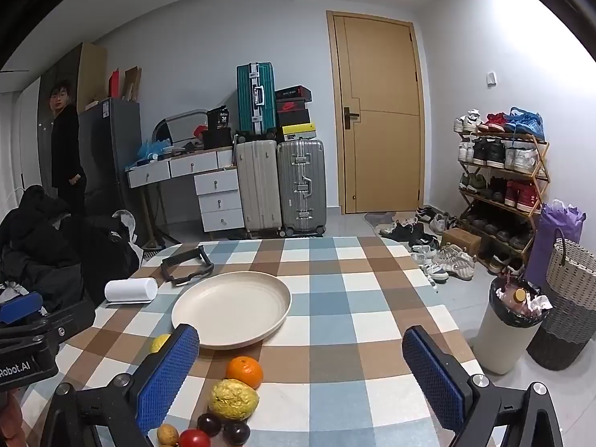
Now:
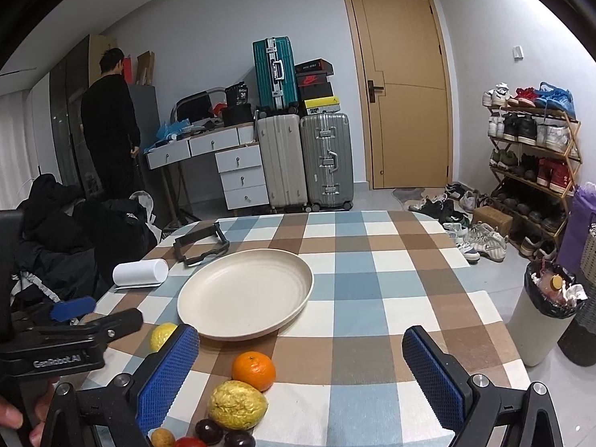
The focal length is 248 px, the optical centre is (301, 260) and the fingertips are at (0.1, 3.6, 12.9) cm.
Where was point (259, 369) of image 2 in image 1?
[250, 369]
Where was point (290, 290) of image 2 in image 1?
[271, 307]
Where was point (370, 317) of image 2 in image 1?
[341, 329]
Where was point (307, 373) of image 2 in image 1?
[289, 375]
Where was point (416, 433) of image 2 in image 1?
[384, 419]
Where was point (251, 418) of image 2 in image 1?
[246, 408]
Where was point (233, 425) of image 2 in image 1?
[231, 414]
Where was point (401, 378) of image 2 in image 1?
[370, 376]
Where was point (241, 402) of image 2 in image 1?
[238, 395]
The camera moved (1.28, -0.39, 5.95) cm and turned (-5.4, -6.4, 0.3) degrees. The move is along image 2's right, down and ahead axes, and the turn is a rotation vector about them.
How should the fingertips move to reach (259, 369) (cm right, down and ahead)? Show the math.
Same point in image 1: (250, 369)
Lens distortion: too large to triangulate
Depth by eye ≈ 23.0 cm
Right of the camera ≈ -4.2 cm
Down from the camera ≈ 10.9 cm
Offset = (right, down, depth) - fingertips = (-4.2, 10.9, 23.0) - (0.1, 3.6, 12.9) = (-4.3, 7.3, 10.1) cm
Between the fingers? no
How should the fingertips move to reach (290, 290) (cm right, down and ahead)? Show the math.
Same point in image 1: (271, 307)
Lens distortion: small
Without the rotation = (271, 307) rotated by (5.4, 6.4, -0.3) degrees = (299, 283)
Shift in x = 299 - 290 = 9 px, too small to triangulate
Depth by eye ≈ 37.7 cm
Right of the camera = (x - centre x) · depth / focal length = (290 - 301) · 37.7 / 248 = -1.7 cm
Down from the camera = (y - centre y) · depth / focal length = (290 - 260) · 37.7 / 248 = 4.6 cm
Offset = (right, down, depth) - fingertips = (-1.7, 4.6, 37.7) - (0.1, 3.6, 12.9) = (-1.8, 1.0, 24.8) cm
Between the fingers? no
